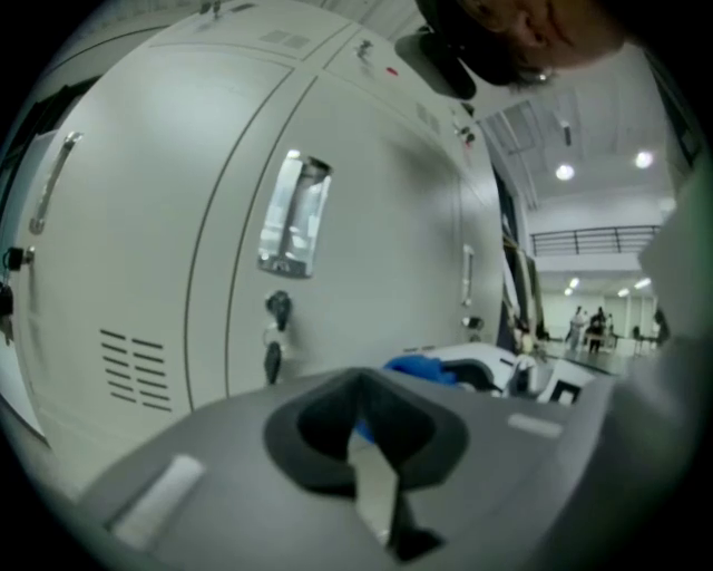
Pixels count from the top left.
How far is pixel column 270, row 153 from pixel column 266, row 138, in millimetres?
17 millimetres.
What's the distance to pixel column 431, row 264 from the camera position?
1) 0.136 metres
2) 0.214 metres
2
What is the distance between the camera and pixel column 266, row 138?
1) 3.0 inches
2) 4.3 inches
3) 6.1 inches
2
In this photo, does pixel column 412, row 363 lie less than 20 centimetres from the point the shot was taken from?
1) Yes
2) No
1
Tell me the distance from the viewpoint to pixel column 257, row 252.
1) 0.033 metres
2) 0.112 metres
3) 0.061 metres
2
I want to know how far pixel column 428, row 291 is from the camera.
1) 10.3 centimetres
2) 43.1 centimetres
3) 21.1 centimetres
3
